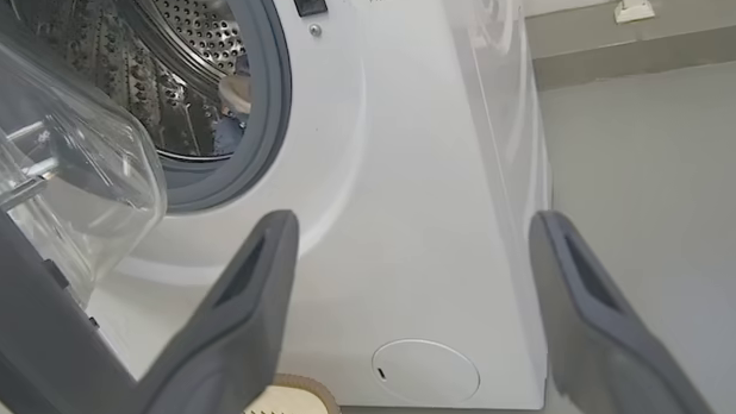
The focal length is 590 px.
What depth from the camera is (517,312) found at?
474 millimetres

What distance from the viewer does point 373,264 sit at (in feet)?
1.585

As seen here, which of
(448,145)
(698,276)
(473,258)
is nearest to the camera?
(448,145)

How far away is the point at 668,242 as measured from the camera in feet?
2.210

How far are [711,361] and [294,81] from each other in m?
0.460

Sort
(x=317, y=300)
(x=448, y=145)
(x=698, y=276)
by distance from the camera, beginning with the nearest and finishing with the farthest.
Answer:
1. (x=448, y=145)
2. (x=317, y=300)
3. (x=698, y=276)

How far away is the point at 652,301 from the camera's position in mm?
617

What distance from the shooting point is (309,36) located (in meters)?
0.392

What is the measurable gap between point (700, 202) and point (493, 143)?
43.4 cm

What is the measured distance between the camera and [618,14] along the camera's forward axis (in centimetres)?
97.9

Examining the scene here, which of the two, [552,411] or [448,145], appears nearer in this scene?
[448,145]

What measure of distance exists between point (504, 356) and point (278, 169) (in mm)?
251

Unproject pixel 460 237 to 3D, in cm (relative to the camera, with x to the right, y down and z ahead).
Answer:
(7.1, 2.2, 44.1)

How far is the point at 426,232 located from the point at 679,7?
0.806m

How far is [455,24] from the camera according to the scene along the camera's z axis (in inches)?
13.91

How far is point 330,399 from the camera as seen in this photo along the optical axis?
1.641 feet

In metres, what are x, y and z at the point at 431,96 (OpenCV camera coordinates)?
(0.043, -0.073, 0.374)

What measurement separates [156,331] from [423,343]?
281 mm

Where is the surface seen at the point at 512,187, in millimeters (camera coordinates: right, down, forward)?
(121, -16, 476)

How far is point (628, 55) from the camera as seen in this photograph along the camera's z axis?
37.07 inches

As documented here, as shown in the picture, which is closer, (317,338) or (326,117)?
(326,117)

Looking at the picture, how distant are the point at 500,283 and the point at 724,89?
66.6 centimetres

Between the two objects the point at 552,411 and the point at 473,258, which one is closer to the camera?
the point at 473,258
